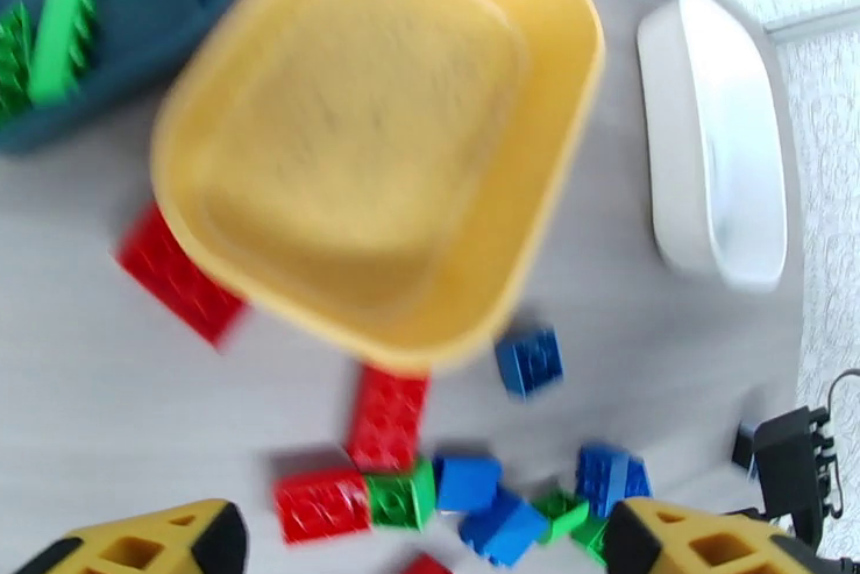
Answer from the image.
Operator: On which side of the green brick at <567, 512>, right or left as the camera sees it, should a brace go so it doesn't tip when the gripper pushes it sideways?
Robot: right
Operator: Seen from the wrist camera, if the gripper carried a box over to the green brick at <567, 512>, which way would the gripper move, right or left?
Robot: right
